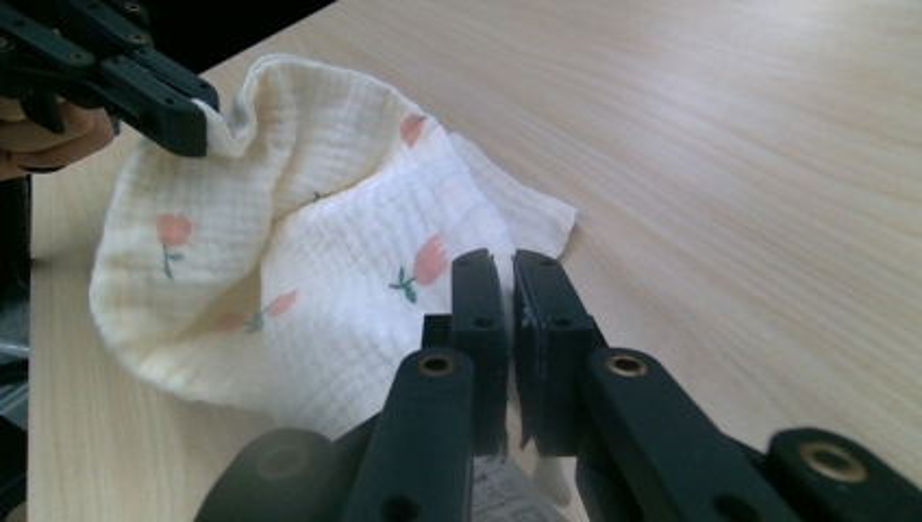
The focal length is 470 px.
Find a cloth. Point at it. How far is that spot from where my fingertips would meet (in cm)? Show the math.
Where the fingertips would meet: pixel (497, 288), depth: about 11.2 cm
Cloth: pixel (305, 251), depth: about 19.2 cm
Ahead = object depth - fingertip depth = 19.2 - 11.2 = 8.0 cm
Right of the fingertips: about -7.2 cm
Down from the fingertips: about -1.0 cm
Straight-line distance = sqrt(ahead^2 + right^2 + down^2) = sqrt(8.0^2 + (-7.2)^2 + (-1.0)^2) = 10.8 cm
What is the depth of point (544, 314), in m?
0.079
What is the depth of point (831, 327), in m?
0.171
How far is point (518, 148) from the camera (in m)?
0.275
